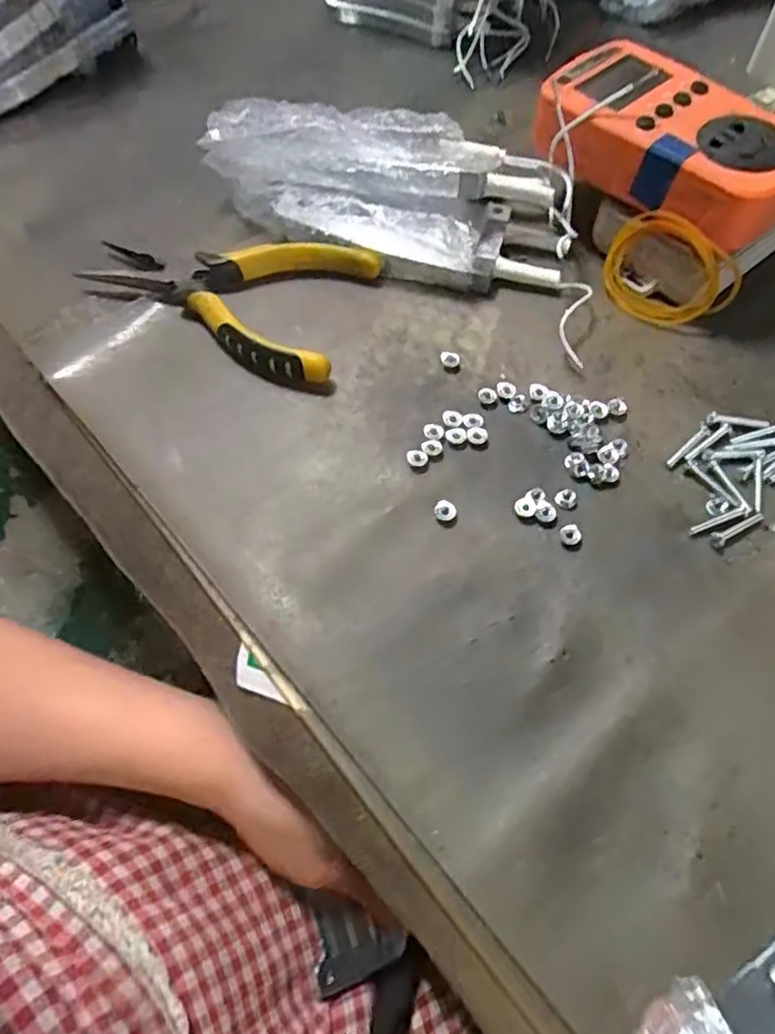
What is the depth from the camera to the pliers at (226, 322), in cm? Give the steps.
Edges: (76, 275), (331, 388)
Actual size across the view ≈ 14.5 cm
Size in the image = √((331 - 76)² + (388 - 275)²) = 279 px
Focal length ≈ 650 px
Distance from the camera = focal length · actual size / size in the image = 650 · 14.5 / 279 = 33.8 cm
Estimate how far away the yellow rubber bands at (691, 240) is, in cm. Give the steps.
Edges: (602, 272), (740, 272)
Actual size across the view ≈ 6.9 cm
Size in the image = 740 - 602 = 138 px
Distance from the camera = focal length · actual size / size in the image = 650 · 6.9 / 138 = 32.5 cm
